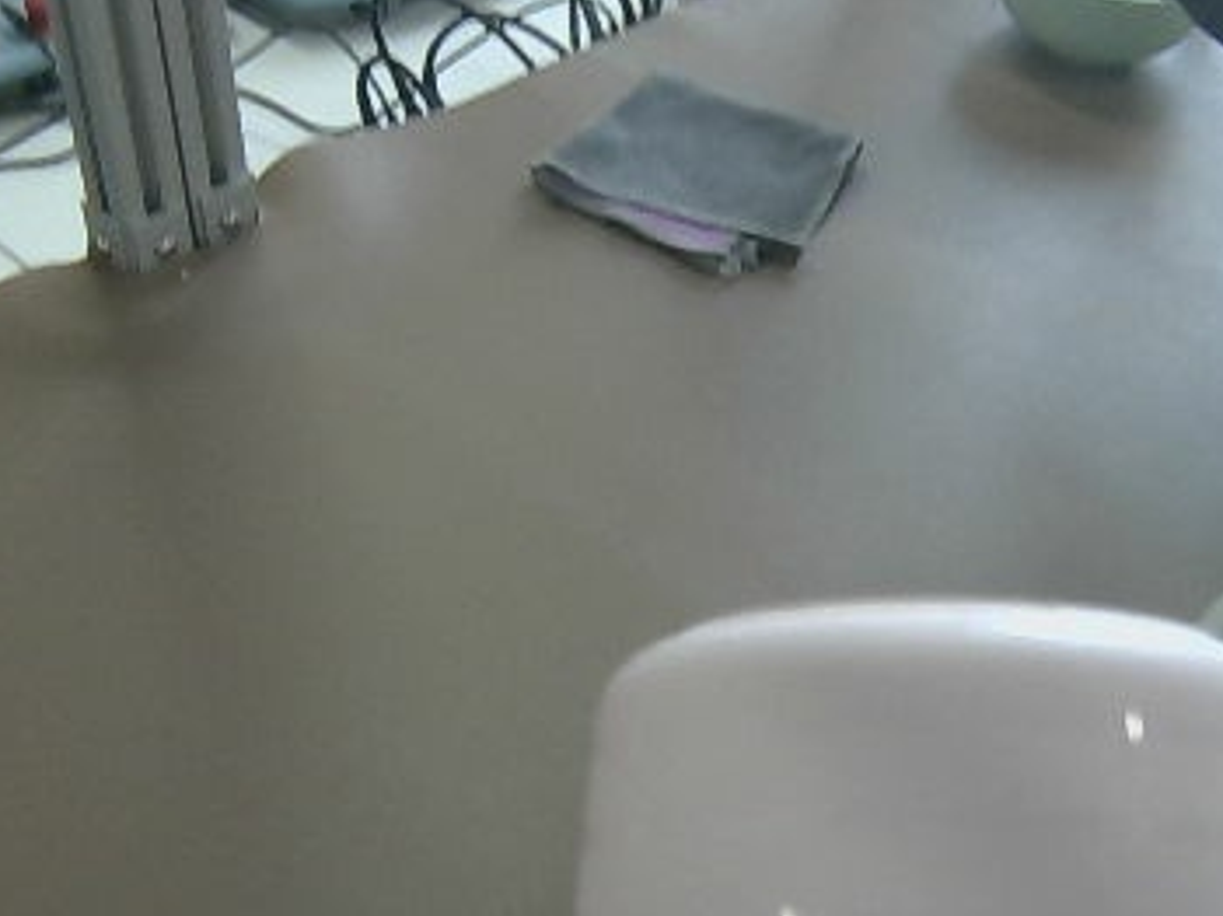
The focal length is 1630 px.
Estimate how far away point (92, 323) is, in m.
0.669
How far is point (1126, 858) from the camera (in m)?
0.111
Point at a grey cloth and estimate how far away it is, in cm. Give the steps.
Location: (732, 183)
Opposite edges: (577, 133), (821, 216)
Size in pixels = √((821 - 577)² + (216 - 133)²) = 258 px
True size ≈ 13.0 cm
Depth = focal length × true size / size in pixels = 1630 × 13.0 / 258 = 82.1 cm
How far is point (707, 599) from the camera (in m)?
0.592
